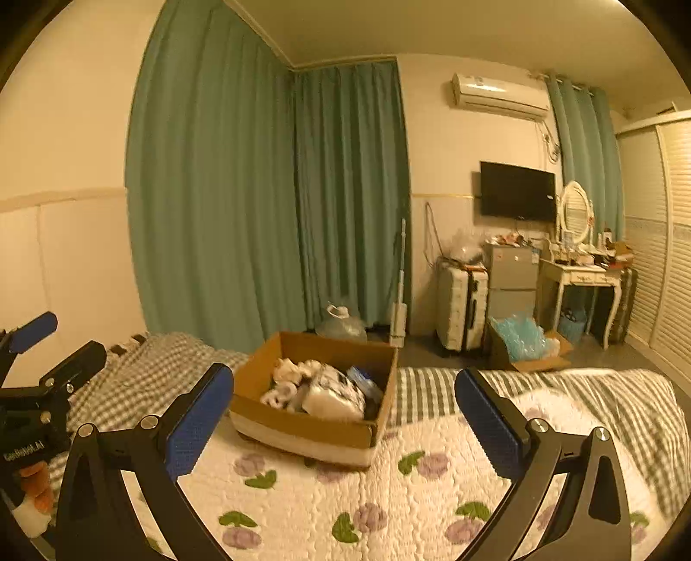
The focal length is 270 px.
The surface at column 524, row 140 is at a depth of 5.0ft.
The surface at column 550, row 354 is at a depth of 3.9ft.
Looking at the surface at column 498, row 427 and the surface at column 322, row 186, the one further back is the surface at column 322, row 186.
From the surface at column 321, row 269 to the surface at column 322, row 186 it is 2.2ft.
The surface at column 202, row 162 is at a depth of 3.2ft.
Measured from the camera, the surface at column 391, row 200 is 6.5ft away.
Seen from the camera, the surface at column 321, row 269 lies at a depth of 7.1ft.
